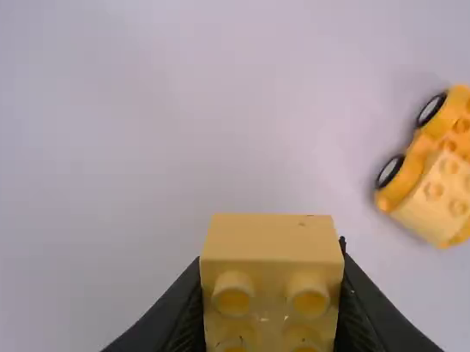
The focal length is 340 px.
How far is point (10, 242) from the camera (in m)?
0.23
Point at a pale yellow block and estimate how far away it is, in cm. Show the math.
Location: (449, 188)
Edges: (416, 234), (466, 162)
Apparent size = √((466 − 416)² + (234 − 162)²) = 88 px
Actual size ≈ 5.1 cm
Distance from the camera = focal length × actual size / apparent size = 340 × 5.1 / 88 = 19.7 cm
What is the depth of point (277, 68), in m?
0.24
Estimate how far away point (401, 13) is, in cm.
23.6
